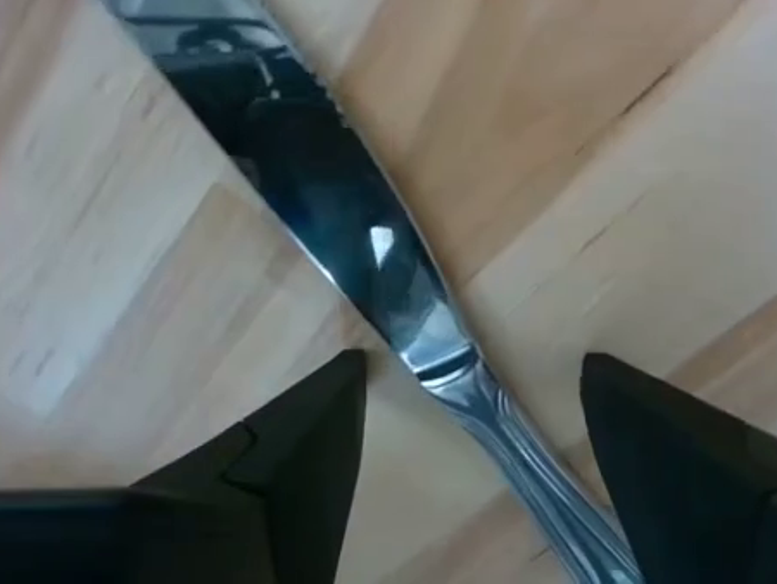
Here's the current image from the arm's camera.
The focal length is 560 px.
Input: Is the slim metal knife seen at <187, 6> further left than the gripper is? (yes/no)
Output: Yes
